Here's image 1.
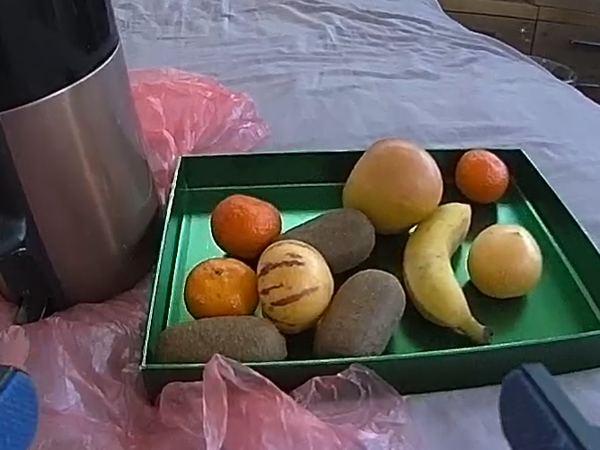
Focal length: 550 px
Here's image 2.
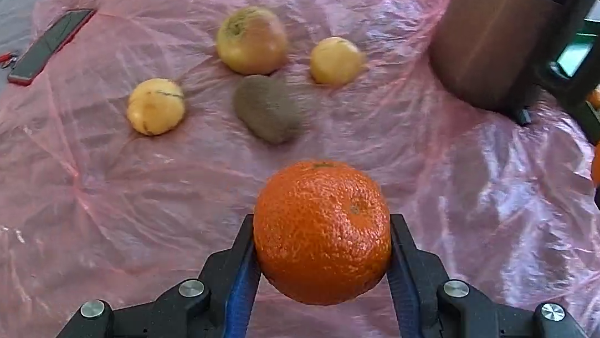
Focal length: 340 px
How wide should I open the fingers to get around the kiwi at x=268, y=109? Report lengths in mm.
It measures about 49 mm.
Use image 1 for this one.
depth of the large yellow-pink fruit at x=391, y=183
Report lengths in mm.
Approximately 376 mm.
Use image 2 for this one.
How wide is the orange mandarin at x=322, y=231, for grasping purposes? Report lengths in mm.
I'd say 41 mm.
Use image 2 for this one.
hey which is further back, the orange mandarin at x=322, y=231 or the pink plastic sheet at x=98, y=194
I think the pink plastic sheet.
